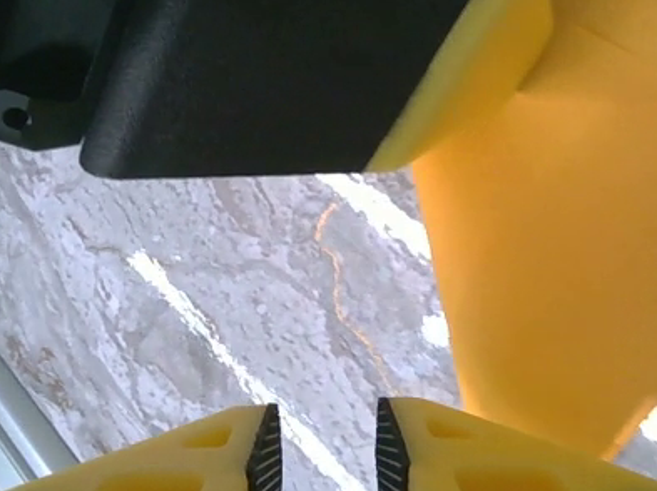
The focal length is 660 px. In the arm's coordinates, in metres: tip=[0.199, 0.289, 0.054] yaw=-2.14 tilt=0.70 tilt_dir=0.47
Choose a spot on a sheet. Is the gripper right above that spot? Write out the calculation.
Sheet: at (621, 234)
Where the gripper would land: (452, 345)
Error right in the image ≈ 0.030 m
Error up in the image ≈ 0.025 m
Image right, in the arm's axes = (cos(yaw), sin(yaw)) = (cos(-2.14), sin(-2.14)) = (-0.539, -0.842)
Image up, in the arm's axes = (-sin(yaw), cos(yaw)) = (0.842, -0.539)
Move = error right × image right + error up × image up = 0.030 × (-0.539, -0.842) + 0.025 × (0.842, -0.539) = (0.005, -0.039) m
New position = tip + move = (0.199, 0.289) + (0.005, -0.039) = (0.204, 0.250) m
Length of the move = √(0.005² + (-0.039)²) = 0.039 m
Lined up (within 0.02 m)? 0.039 ≥ 0.02, so no
